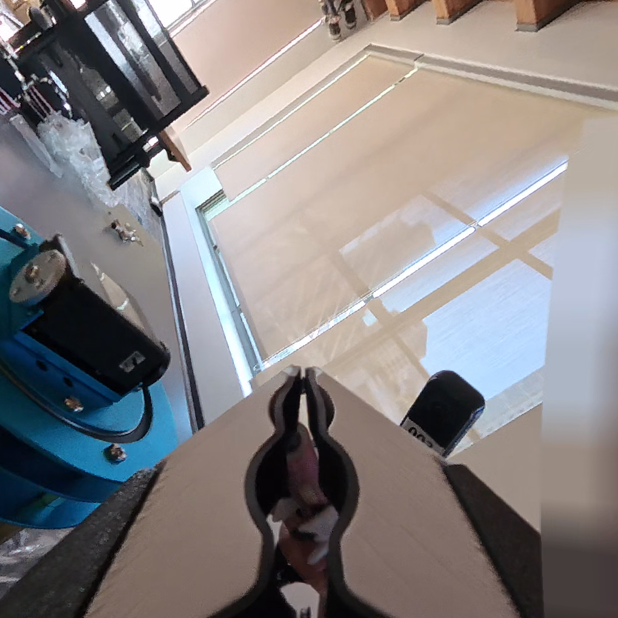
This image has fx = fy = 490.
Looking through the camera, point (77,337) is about 15.5 centimeters away.
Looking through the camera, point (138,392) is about 19.6 centimeters away.
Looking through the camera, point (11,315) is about 15.2 centimeters away.
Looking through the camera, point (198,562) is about 6.8 centimeters away.
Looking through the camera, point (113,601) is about 6.1 centimeters away.
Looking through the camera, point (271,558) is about 7.0 centimeters away.
